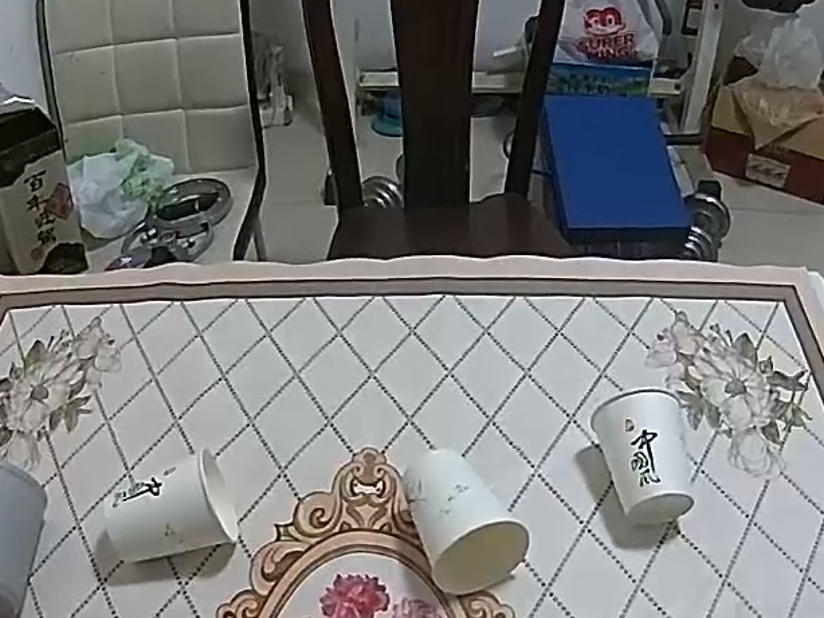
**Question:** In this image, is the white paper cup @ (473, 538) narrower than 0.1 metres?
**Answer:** Yes.

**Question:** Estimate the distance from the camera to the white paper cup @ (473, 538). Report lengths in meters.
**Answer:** 0.552

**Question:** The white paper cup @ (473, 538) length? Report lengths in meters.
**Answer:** 0.103

